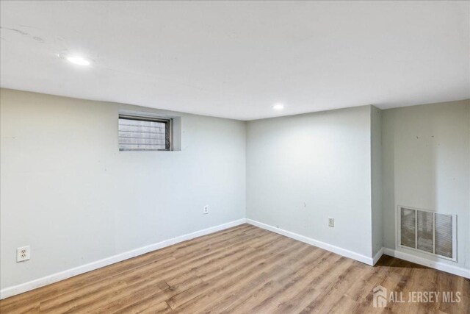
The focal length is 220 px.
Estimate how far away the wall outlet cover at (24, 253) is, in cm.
217.8
